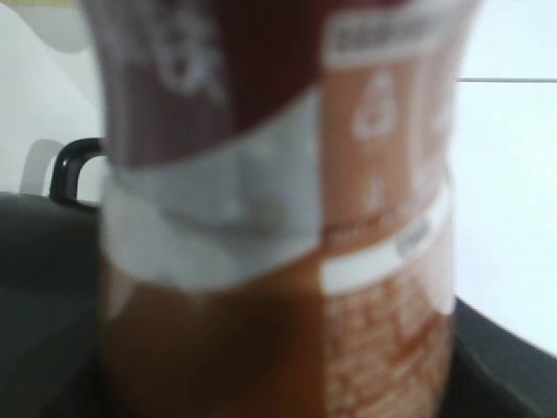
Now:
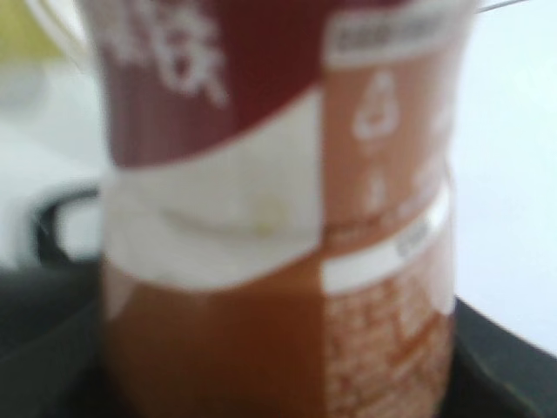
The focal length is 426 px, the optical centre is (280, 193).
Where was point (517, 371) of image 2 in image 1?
on the gripper
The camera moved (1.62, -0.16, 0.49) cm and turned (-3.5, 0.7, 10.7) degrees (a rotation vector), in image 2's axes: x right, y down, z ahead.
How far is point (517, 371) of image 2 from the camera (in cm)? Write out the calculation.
Same point in image 1: it moves with the camera, so can't triangulate
Estimated depth ≈ 6.5 cm
